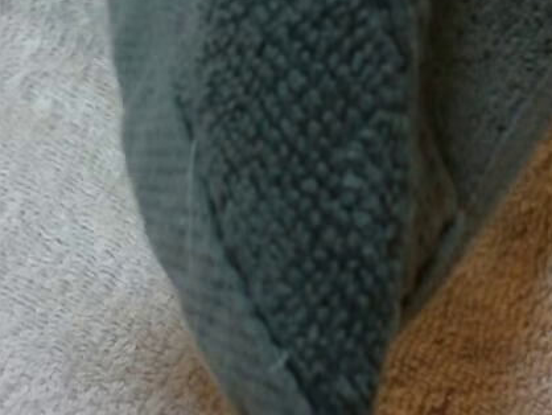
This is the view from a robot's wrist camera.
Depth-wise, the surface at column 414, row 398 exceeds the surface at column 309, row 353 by 10.9 centimetres.
